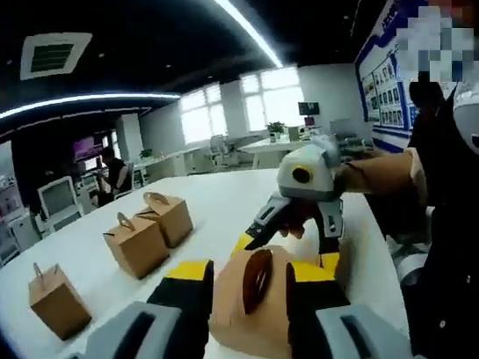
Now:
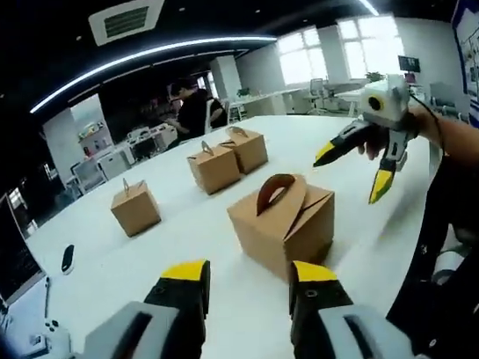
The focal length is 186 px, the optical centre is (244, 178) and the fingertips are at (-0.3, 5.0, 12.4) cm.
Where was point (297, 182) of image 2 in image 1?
[276, 258]
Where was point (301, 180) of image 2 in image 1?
[278, 256]
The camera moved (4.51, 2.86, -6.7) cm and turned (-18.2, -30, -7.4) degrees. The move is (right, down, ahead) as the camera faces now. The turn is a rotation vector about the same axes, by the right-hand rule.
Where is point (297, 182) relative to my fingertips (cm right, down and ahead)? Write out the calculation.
Same point in image 1: (276, 258)
Lens distortion: small
Corrected for the turn = (276, 258) rotated by (18.2, 30, 7.4) degrees = (379, 215)
Shift in x = 379 - 297 = 82 px
Pixels from centre = 379 - 244 = 135 px
Depth = (focal length · move right - pixels from centre · move ahead) / shift = (186 · 4.51 - 135 · (-6.7)) / 82 = (838.86 - (-904.5)) / 82 = 1743.36 / 82 = 21.3 cm
Right of the camera ≈ 6.2 cm
Down from the camera ≈ 0.5 cm
From the fingertips = (right, down, depth) - fingertips = (6.2, 0.5, 21.3) - (-0.3, 5.0, 12.4) = (6.5, -4.5, 8.9) cm
Would closing now pinch that exact spot? no
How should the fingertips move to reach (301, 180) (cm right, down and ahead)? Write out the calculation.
Same point in image 1: (278, 256)
Lens distortion: small
Corrected for the turn = (278, 256) rotated by (18.2, 30, 7.4) degrees = (383, 214)
Shift in x = 383 - 301 = 82 px
Pixels from centre = 383 - 244 = 139 px
Depth = (focal length · move right - pixels from centre · move ahead) / shift = (186 · 4.51 - 139 · (-6.7)) / 82 = (838.86 - (-931.3)) / 82 = 1770.16 / 82 = 21.6 cm
Right of the camera = (x - centre x) · depth / focal length = (301 - 244) · 21.6 / 186 = 6.6 cm
Down from the camera = (y - centre y) · depth / focal length = (180 - 178) · 21.6 / 186 = 0.2 cm
From the fingertips = (right, down, depth) - fingertips = (6.6, 0.2, 21.6) - (-0.3, 5.0, 12.4) = (6.9, -4.8, 9.2) cm
Would closing now pinch that exact spot? no
